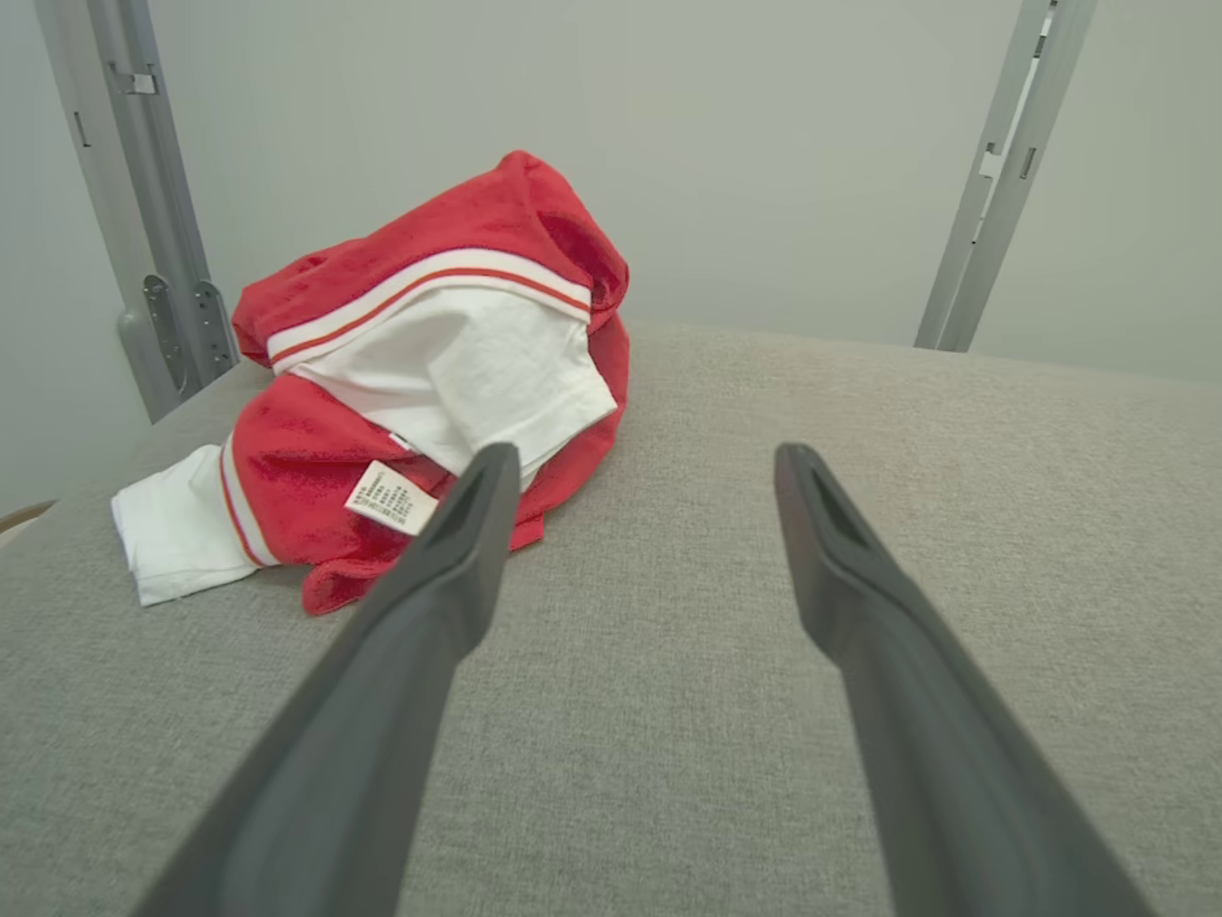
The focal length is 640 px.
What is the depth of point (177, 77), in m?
0.724
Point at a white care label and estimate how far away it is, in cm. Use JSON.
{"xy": [386, 498], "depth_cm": 24.9}
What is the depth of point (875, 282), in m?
0.810
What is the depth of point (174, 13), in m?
0.690
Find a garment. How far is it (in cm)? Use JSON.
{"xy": [438, 336], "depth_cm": 25.2}
